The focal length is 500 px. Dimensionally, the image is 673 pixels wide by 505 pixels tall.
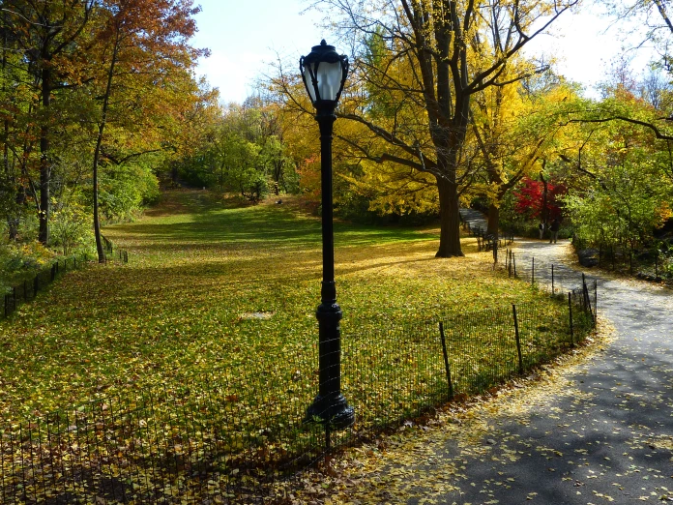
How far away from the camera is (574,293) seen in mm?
12912

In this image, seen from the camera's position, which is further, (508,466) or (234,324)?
(234,324)

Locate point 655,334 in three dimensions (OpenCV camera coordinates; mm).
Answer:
(7114, 1823, 11064)

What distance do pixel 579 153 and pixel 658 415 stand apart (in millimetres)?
21281

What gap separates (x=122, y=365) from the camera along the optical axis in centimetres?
905

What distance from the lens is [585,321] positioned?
37.3 feet

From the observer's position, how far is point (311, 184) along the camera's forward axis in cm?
3879

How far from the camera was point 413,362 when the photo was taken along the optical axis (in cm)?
882

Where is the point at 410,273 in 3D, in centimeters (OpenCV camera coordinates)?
(278, 78, 1890)

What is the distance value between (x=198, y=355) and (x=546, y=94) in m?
33.0

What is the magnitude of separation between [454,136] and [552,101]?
882 centimetres

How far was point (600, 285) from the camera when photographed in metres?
16.8

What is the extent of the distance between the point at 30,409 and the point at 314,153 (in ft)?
86.1

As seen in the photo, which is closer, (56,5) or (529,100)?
(56,5)

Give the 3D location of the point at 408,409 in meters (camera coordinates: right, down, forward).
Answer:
(1.00, 2.18, 6.99)

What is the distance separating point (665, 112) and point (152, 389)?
29.6 m

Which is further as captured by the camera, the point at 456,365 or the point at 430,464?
the point at 456,365

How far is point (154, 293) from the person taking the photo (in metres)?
15.4

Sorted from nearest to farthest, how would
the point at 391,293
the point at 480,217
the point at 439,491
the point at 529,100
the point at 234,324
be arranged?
the point at 439,491 → the point at 234,324 → the point at 391,293 → the point at 529,100 → the point at 480,217

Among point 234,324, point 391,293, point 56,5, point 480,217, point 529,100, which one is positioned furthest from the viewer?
point 480,217

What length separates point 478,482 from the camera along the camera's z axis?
5.12 meters

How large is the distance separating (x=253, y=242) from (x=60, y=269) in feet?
53.5

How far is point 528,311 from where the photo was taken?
12344 millimetres
